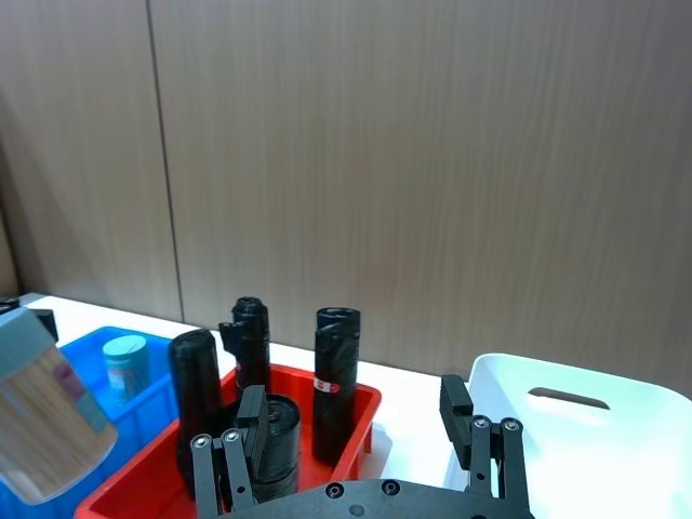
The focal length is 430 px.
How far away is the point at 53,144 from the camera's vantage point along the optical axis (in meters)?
0.728

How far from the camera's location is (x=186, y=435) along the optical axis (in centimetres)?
38.1

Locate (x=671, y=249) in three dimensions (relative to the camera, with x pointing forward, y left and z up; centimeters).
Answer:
(47.1, -36.6, 1.2)

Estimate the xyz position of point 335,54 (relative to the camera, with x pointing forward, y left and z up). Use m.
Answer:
(0.537, 0.010, 0.260)

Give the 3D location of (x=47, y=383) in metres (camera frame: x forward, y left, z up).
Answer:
(0.192, 0.135, -0.056)

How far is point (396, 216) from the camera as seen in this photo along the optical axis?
571 millimetres

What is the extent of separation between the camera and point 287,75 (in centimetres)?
56.5

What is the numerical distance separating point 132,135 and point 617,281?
2.360ft

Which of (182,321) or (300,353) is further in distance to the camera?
(182,321)

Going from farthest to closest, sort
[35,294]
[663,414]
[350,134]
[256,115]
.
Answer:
[35,294], [256,115], [350,134], [663,414]

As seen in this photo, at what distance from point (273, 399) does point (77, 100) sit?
65.4 centimetres

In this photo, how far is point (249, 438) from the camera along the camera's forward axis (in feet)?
0.457

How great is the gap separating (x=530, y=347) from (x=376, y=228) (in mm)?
258

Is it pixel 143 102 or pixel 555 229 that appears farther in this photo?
pixel 143 102

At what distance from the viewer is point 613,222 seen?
0.484 metres

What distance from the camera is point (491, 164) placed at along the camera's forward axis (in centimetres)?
51.2

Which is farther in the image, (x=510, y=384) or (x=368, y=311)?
(x=368, y=311)

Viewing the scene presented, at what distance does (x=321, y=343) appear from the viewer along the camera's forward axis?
41.9 cm

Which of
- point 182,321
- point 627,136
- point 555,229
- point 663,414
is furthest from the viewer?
point 182,321

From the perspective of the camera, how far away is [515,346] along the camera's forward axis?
0.567 metres

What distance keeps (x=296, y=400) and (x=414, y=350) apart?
8.00 inches

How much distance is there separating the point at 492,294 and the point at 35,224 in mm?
828

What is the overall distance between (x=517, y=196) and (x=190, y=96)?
47.6cm
